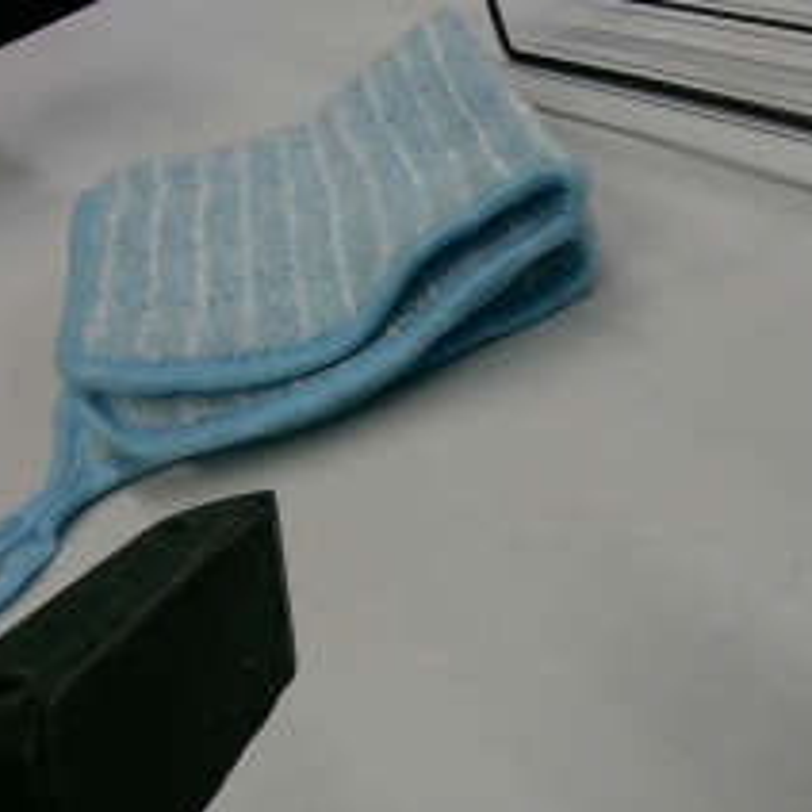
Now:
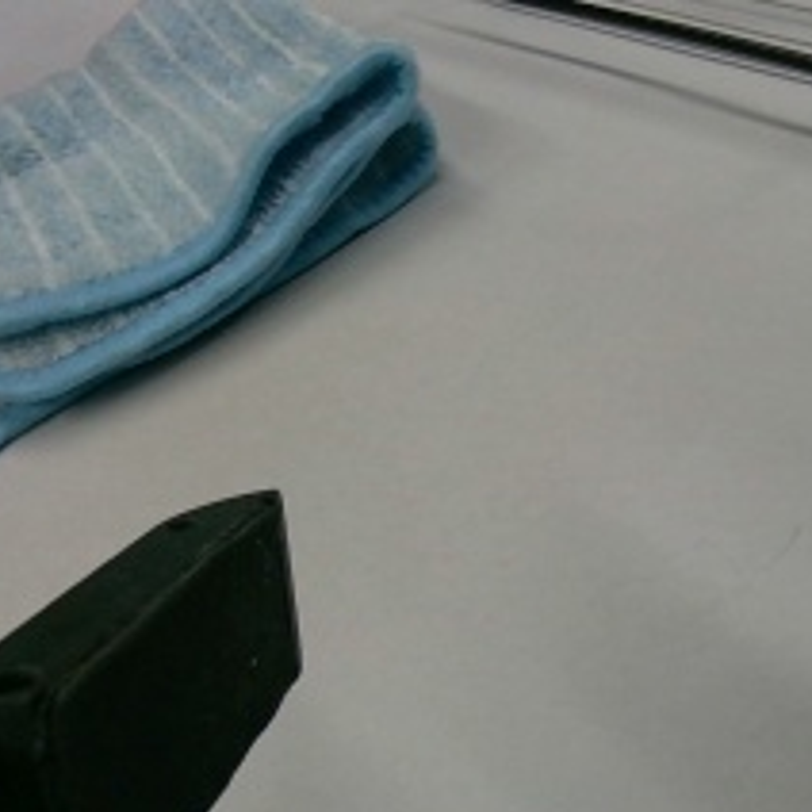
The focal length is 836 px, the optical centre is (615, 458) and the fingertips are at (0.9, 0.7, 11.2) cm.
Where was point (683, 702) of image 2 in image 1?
[687, 729]
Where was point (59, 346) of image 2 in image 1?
[183, 413]
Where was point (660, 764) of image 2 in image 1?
[664, 787]
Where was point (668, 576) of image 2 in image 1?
[677, 609]
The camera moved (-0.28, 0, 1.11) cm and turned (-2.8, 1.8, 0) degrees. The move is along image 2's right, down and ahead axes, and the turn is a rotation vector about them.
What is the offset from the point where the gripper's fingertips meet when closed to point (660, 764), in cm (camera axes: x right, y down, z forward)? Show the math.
Match in image 1: (664, 787)
Lens distortion: small
With the camera's turn undone = (664, 787) rotated by (2.8, -1.8, 0) degrees = (637, 740)
Disparity in y = 740 − 764 = -24 px
Pixels from centre = 740 − 458 = 282 px
Depth = (focal length × move down − pixels from centre × move ahead) ÷ disparity = (836 × 0 − 282 × 1.11) ÷ (-24) = (0 − 313.02) ÷ (-24) = -313.02 ÷ (-24) = 13.0 cm
Right of the camera = (x − centre x) × depth ÷ focal length = (660 − 615) × 13.0 ÷ 836 = 0.7 cm
Down from the camera = (y − centre y) × depth ÷ focal length = (764 − 458) × 13.0 ÷ 836 = 4.8 cm
Offset = (right, down, depth) − fingertips = (0.7, 4.8, 13.0) − (0.9, 0.7, 11.2) = (-0.2, 4.1, 1.8) cm
If I closed now, would that point be between the fingertips? no
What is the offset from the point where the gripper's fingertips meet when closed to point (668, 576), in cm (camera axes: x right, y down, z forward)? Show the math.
Match in image 1: (677, 609)
Lens distortion: small
With the camera's turn undone = (677, 609) rotated by (2.8, -1.8, 0) degrees = (650, 567)
Disparity in x = 650 − 668 = -18 px
Pixels from centre = 650 − 615 = 35 px
Depth = (focal length × move right − pixels from centre × move ahead) ÷ disparity = (836 × (-0.28) − 35 × 1.11) ÷ (-18) = (-234.08 − 38.85) ÷ (-18) = -272.93 ÷ (-18) = 15.2 cm
Right of the camera = (x − centre x) × depth ÷ focal length = (668 − 615) × 15.2 ÷ 836 = 1.0 cm
Down from the camera = (y − centre y) × depth ÷ focal length = (576 − 458) × 15.2 ÷ 836 = 2.1 cm
Offset = (right, down, depth) − fingertips = (1.0, 2.1, 15.2) − (0.9, 0.7, 11.2) = (0.1, 1.4, 4.0) cm
If I closed now, would that point be between the fingertips? no
